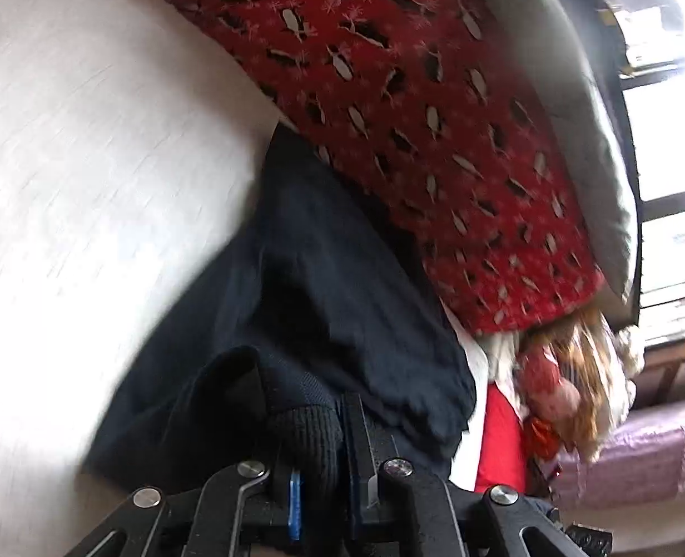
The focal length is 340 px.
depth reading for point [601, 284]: 570 mm
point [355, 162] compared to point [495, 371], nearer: Point [355, 162]
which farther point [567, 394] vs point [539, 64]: Point [567, 394]
